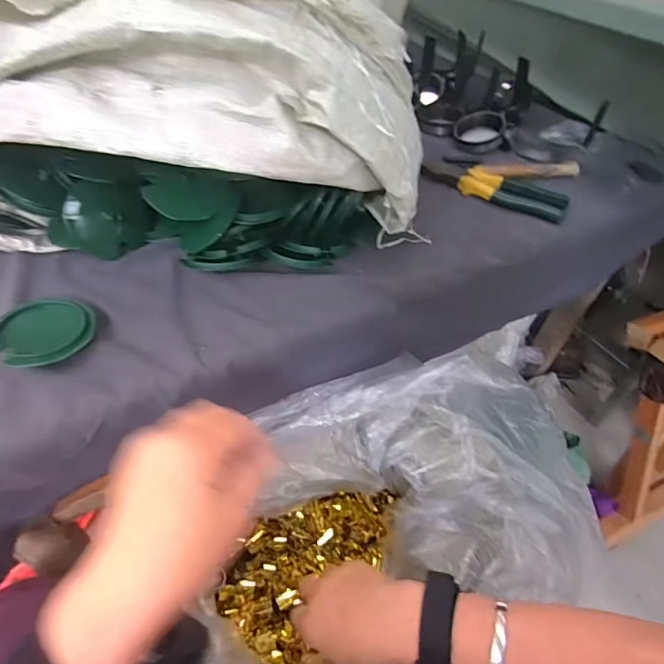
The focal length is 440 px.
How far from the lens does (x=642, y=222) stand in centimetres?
58.2

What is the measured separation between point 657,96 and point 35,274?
2.678ft

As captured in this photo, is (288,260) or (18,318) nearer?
(18,318)

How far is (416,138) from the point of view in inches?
16.98

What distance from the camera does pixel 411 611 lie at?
0.324 m

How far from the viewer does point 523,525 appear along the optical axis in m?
0.414

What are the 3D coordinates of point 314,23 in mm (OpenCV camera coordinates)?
(-14, -241, 347)

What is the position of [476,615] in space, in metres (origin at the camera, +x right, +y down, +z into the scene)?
(0.102, 0.199, 0.312)

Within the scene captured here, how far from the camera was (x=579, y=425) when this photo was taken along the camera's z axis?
3.026 feet

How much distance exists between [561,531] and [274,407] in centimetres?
28.4

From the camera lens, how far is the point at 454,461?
424 millimetres

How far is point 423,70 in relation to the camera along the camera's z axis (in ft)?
2.268

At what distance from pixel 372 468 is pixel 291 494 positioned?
80 mm

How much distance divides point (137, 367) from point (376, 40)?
329mm

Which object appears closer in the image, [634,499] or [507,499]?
[507,499]

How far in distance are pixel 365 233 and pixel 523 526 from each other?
32.6cm

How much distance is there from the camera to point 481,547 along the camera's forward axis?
430mm

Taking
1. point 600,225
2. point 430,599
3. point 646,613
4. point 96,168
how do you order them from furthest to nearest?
point 646,613 → point 600,225 → point 96,168 → point 430,599

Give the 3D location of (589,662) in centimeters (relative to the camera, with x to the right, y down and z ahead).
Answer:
(15.9, 20.4, 27.3)

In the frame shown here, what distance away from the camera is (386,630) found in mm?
326

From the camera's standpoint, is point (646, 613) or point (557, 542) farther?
point (646, 613)

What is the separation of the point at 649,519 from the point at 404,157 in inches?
29.17

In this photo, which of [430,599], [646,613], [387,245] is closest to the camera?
[430,599]
